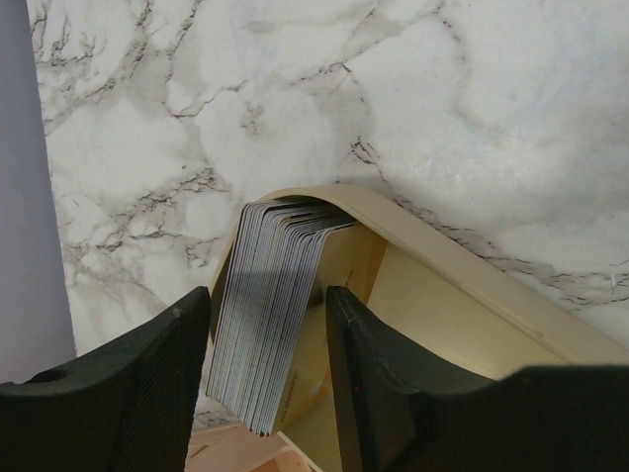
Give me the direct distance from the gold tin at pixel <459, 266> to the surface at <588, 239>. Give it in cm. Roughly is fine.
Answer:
Around 5 cm.
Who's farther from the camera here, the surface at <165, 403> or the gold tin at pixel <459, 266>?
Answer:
The gold tin at pixel <459, 266> is further away.
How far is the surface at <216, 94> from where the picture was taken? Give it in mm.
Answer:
It's about 219 mm away.
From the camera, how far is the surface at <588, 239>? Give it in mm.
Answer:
It's about 151 mm away.
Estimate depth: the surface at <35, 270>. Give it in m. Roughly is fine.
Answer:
About 0.34 m.
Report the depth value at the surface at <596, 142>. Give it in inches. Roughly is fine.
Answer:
Around 6 in.
